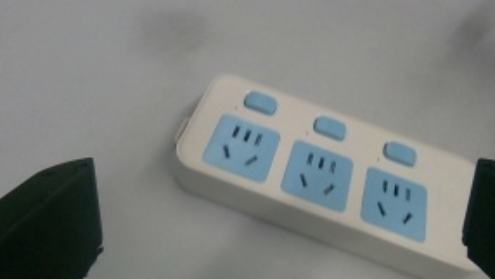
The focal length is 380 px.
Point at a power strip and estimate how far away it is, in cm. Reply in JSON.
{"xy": [314, 174], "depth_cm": 19.6}
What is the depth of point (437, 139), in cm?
26.5
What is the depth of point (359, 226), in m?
0.183
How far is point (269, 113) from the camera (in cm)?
21.5
